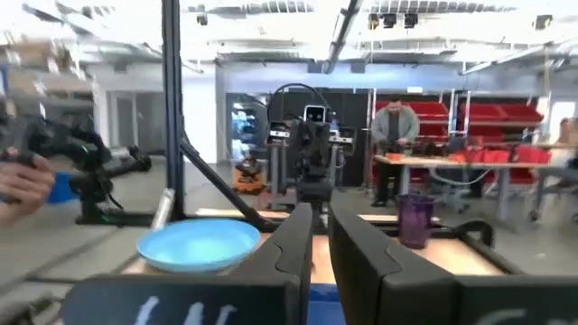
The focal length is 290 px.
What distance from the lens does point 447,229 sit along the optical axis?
2.356 ft

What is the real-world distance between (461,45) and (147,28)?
488.5cm

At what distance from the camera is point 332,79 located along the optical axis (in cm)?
497.7

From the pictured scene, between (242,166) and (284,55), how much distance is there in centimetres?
202.7

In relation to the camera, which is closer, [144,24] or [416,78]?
[144,24]

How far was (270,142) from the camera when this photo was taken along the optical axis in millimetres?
632

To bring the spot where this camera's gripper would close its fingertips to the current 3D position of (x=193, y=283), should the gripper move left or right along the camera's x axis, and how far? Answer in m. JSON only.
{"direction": "left", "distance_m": 0.022}

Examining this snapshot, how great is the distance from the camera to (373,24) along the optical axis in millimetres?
4120

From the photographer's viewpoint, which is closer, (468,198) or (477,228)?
(477,228)

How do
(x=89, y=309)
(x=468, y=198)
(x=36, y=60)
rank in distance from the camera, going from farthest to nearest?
(x=468, y=198) > (x=36, y=60) > (x=89, y=309)

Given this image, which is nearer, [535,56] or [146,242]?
[146,242]

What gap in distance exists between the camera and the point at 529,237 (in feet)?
9.442

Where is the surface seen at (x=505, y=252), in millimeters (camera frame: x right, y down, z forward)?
(1914, 787, 2553)

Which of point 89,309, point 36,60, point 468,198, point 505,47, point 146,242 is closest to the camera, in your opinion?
point 89,309

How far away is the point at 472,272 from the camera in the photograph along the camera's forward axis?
1.792 feet

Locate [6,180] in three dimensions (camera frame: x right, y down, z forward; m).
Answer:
(-0.383, 0.022, 0.388)

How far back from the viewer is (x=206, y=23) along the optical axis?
4.188 meters

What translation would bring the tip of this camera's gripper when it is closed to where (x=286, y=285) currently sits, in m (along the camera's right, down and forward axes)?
(-0.011, -0.004, -0.074)

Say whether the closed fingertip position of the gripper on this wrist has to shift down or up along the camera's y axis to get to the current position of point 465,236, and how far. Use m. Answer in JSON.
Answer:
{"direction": "down", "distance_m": 0.155}

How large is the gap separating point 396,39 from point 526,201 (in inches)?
115.29

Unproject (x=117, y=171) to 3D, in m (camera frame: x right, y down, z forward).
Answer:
(-0.475, 0.020, 0.793)

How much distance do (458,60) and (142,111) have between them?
5336 mm

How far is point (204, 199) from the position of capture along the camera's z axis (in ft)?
13.197

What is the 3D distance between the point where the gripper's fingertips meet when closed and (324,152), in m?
0.479

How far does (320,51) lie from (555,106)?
3755mm

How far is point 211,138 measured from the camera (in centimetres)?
510.4

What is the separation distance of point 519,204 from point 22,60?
6.197 m
